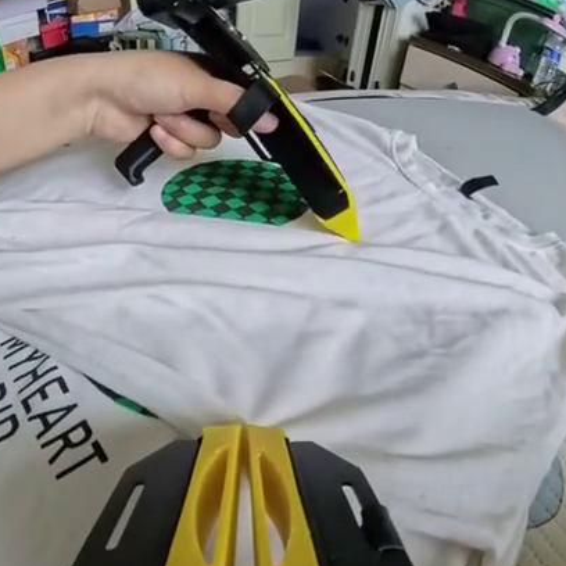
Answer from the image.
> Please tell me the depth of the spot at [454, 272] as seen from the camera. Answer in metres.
That's 0.31 metres.
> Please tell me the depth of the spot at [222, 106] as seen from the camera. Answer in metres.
That's 0.26 metres.
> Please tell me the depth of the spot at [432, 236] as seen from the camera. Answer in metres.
That's 0.35 metres.
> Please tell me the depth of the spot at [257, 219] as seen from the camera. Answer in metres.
That's 0.34 metres.
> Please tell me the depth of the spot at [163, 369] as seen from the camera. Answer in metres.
That's 0.21 metres.
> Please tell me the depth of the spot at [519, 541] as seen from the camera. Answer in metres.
That's 0.15 metres.
